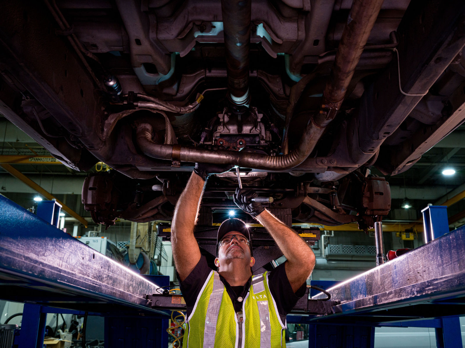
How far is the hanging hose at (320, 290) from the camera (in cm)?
282.4
